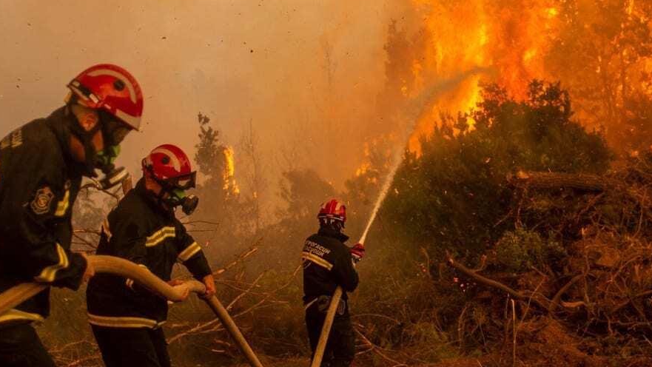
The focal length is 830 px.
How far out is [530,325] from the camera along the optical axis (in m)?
9.52

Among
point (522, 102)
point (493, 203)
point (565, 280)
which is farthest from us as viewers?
point (522, 102)

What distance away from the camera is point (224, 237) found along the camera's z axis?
28.7 metres

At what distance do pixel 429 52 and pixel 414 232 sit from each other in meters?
12.3

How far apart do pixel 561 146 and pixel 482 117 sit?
6.62 ft

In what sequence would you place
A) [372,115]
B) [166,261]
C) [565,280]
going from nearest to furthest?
[166,261]
[565,280]
[372,115]

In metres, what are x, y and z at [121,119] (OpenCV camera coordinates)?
(-1.13, -0.36, 4.70)

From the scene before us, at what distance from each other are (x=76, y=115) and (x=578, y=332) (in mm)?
6914

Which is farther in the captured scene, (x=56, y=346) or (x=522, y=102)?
(x=522, y=102)

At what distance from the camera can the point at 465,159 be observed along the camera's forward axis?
14.0 m

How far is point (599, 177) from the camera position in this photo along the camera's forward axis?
11510 millimetres

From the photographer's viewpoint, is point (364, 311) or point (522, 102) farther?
point (522, 102)

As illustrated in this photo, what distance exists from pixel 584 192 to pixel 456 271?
222 cm

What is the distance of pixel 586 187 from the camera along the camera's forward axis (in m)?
11.5

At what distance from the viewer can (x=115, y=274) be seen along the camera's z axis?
5.87 metres

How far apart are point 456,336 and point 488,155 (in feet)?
13.2

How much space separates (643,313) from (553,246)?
1.73 m

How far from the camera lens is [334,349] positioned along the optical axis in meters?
8.55

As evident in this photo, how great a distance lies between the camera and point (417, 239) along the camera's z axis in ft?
45.9

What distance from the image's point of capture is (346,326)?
28.1ft

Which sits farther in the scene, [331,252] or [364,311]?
[364,311]

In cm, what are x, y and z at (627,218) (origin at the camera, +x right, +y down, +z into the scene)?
(403, 47, 1092)

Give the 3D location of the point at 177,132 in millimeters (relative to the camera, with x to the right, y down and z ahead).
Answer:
(-11877, -4231, 67702)
